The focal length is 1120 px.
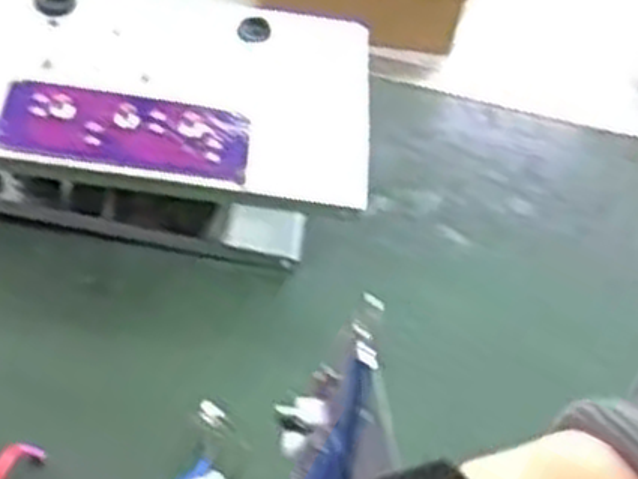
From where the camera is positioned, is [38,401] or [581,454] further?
[38,401]

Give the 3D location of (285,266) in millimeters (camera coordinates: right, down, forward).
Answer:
(-20, 15, 635)

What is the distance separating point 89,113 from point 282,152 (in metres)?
0.11

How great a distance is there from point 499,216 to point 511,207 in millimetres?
12

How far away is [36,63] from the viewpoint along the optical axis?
24.74 inches

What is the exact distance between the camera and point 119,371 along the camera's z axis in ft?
1.95

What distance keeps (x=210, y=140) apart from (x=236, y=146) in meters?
0.01

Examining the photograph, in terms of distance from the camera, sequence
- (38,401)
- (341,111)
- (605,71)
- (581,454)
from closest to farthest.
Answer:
(581,454) → (38,401) → (341,111) → (605,71)

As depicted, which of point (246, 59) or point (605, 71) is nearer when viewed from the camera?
point (246, 59)

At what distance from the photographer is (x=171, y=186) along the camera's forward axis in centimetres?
59.5

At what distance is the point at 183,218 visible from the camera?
24.65 inches

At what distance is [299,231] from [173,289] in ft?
0.26

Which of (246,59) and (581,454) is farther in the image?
(246,59)

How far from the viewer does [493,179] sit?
2.361 ft

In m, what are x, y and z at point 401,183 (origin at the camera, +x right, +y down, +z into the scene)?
(0.049, -0.034, 0.706)

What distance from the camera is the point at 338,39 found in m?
0.68

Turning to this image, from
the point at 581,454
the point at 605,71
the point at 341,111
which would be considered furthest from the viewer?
the point at 605,71

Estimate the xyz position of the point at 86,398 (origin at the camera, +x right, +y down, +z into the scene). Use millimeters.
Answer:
(-124, 85, 585)

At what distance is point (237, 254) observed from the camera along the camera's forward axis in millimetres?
629

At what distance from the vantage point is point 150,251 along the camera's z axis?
619 mm

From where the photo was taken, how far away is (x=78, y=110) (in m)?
0.60

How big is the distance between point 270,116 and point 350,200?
0.07 m

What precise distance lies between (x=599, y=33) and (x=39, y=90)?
39.1 cm
